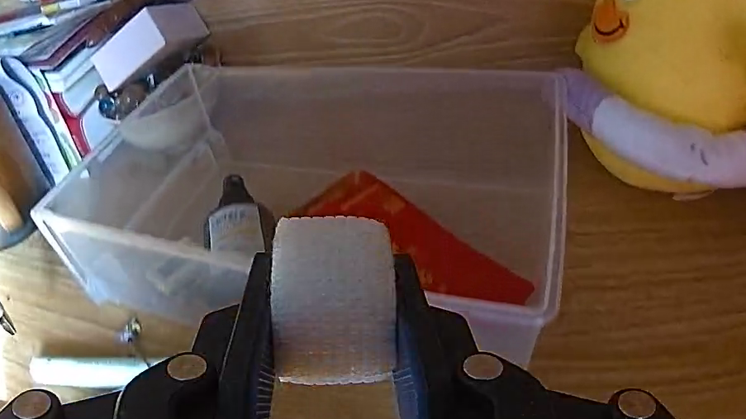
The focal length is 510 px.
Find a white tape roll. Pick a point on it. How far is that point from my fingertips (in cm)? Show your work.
Where the fingertips would meet: pixel (332, 285), depth ≈ 12.9 cm
White tape roll: pixel (334, 284), depth ≈ 9.7 cm
Forward = object depth - fingertip depth = 9.7 - 12.9 = -3.2 cm
Right of the fingertips ≈ 0.0 cm
Down from the fingertips ≈ -0.9 cm
Total distance = √(forward² + right² + down²) = √((-3.2)² + 0.0² + (-0.9)²) = 3.3 cm
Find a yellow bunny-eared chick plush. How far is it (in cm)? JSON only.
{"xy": [688, 38], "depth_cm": 19.2}
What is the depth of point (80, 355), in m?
0.256
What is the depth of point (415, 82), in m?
0.295
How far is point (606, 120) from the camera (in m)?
0.219
